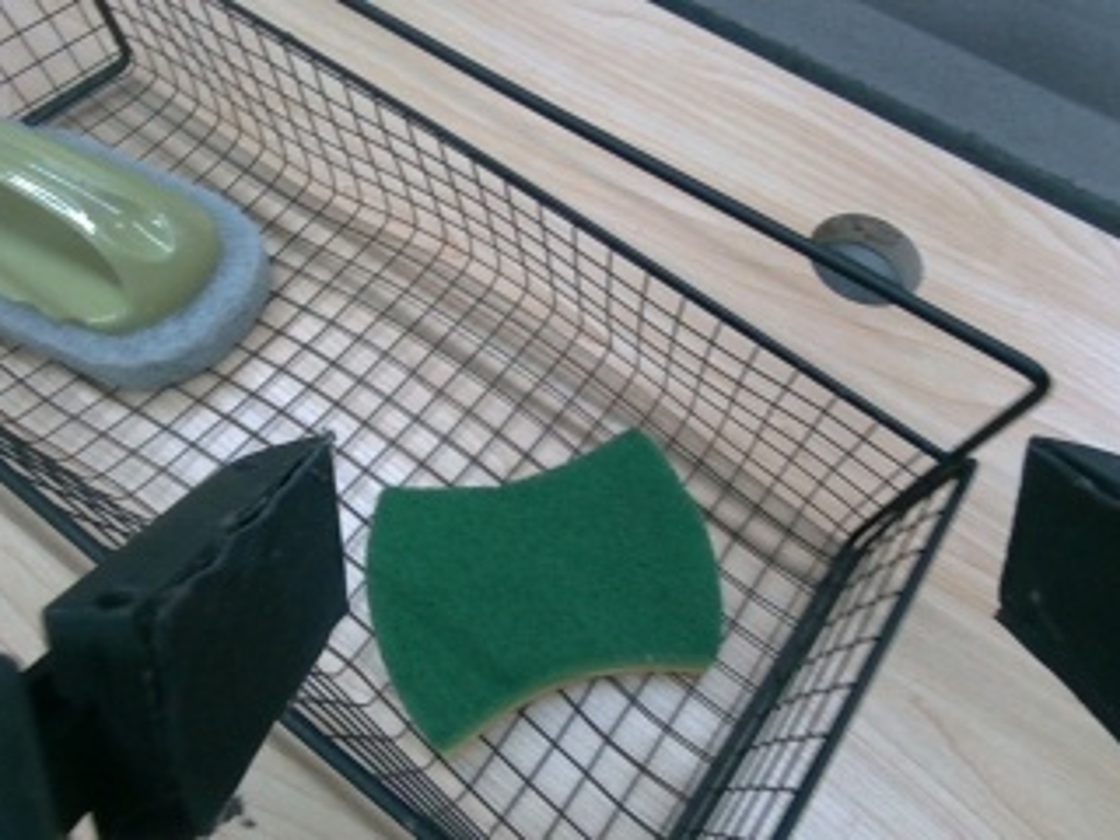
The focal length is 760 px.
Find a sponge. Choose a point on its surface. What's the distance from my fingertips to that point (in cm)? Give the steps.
Where the fingertips would meet: at (668, 463), depth ≈ 11.2 cm
Sponge: at (540, 575), depth ≈ 22.0 cm
Forward = object depth − fingertip depth = 22.0 − 11.2 = 10.8 cm
Right of the fingertips ≈ -2.8 cm
Down from the fingertips ≈ 3.9 cm
Distance = √(forward² + right² + down²) = √(10.8² + (-2.8)² + 3.9²) = 11.8 cm
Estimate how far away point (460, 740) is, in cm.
20.2
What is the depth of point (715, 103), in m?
0.357
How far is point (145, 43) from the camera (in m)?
0.338
